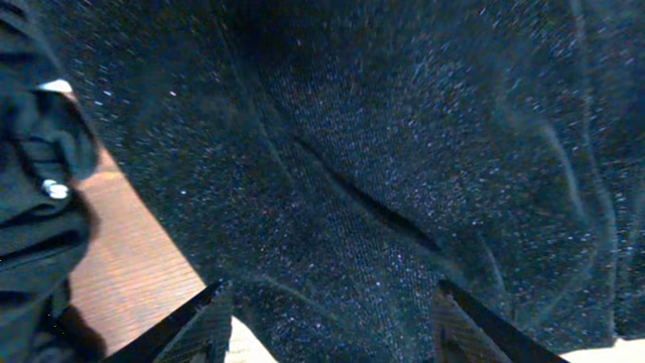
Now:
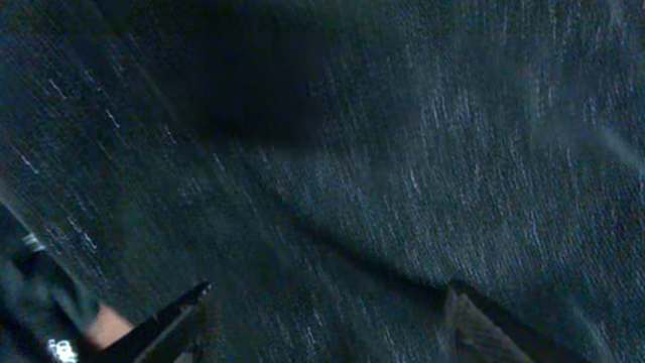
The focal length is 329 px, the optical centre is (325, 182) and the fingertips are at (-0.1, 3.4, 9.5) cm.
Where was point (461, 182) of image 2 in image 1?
[431, 128]
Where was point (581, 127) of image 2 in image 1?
[530, 111]
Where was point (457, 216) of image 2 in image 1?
[420, 154]
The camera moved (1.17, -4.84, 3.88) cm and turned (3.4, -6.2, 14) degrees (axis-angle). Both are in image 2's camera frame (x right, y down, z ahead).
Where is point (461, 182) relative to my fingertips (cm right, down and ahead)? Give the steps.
In image 1: (431, 128)
Lens distortion: small
With the camera's turn undone = (431, 128) rotated by (-3.4, 6.2, -14) degrees = (456, 117)
Shift in y = 117 - 182 = -65 px
Pixels from centre = 117 - 182 = -65 px
Depth = (focal length × move down - pixels from centre × move ahead) / shift = (329 × (-4.84) - (-65) × 3.88) / (-65) = (-1592.36 - (-252.2)) / (-65) = -1340.16 / (-65) = 20.6 cm
Right of the camera = (x - centre x) × depth / focal length = (461 - 325) × 20.6 / 329 = 8.5 cm
Down from the camera = (y - centre y) × depth / focal length = (182 - 182) × 20.6 / 329 = 0.0 cm
From the fingertips = (right, down, depth) - fingertips = (8.5, 0.0, 20.6) - (-0.1, 3.4, 9.5) = (8.6, -3.4, 11.1) cm
Would closing now pinch that exact spot? no
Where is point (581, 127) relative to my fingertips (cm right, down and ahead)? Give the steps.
In image 1: (530, 111)
Lens distortion: small
With the camera's turn undone = (530, 111) rotated by (-3.4, 6.2, -14) degrees = (556, 72)
Shift in y = 72 - 127 = -55 px
Pixels from centre = 72 - 182 = -110 px
Depth = (focal length × move down - pixels from centre × move ahead) / shift = (329 × (-4.84) - (-110) × 3.88) / (-55) = (-1592.36 - (-426.8)) / (-55) = -1165.56 / (-55) = 21.2 cm
Right of the camera ≈ 16.7 cm
Down from the camera ≈ -3.5 cm
From the fingertips = (right, down, depth) - fingertips = (16.7, -3.5, 21.2) - (-0.1, 3.4, 9.5) = (16.8, -6.9, 11.7) cm
Would closing now pinch that exact spot? no
